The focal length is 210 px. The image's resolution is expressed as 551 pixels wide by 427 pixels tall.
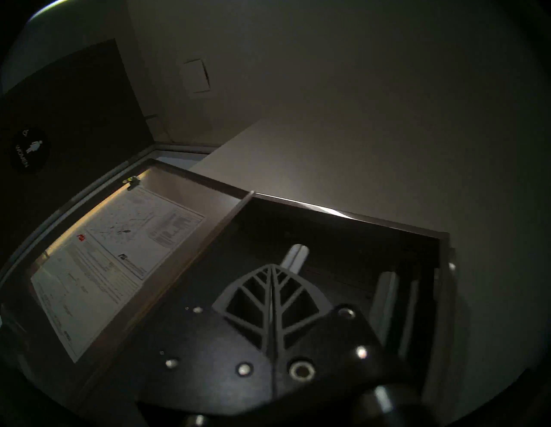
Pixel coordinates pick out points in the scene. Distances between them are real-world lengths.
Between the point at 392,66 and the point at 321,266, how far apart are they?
1.032 m

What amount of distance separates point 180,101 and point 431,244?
6.135ft

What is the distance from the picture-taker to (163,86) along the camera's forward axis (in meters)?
1.581

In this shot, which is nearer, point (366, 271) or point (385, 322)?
point (385, 322)

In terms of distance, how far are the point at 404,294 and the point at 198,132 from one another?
1780 millimetres

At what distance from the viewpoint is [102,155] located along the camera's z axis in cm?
144.5

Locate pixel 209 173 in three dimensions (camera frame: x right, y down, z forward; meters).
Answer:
(-0.168, -0.103, 0.562)

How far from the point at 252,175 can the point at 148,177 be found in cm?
23.9

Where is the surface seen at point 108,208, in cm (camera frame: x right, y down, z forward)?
(-31.8, -0.5, 37.3)

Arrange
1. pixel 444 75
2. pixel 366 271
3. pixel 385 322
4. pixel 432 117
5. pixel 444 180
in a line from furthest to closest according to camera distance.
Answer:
pixel 444 75
pixel 432 117
pixel 444 180
pixel 366 271
pixel 385 322

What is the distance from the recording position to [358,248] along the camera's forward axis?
0.281 m

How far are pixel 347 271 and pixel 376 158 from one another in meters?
0.344

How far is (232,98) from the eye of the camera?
1.340 m

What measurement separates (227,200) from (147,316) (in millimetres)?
216

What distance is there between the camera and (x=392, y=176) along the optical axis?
1.439 feet

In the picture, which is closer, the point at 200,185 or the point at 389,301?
the point at 389,301

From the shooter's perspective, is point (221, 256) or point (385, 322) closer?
point (385, 322)

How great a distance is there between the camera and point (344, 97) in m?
0.866

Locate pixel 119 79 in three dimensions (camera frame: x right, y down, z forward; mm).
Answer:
(-1178, -1023, 1379)

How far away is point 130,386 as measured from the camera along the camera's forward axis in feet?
0.594

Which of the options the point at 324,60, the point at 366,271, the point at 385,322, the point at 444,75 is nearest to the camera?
the point at 385,322

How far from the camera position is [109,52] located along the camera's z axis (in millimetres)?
1224

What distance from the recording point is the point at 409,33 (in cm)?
72.9
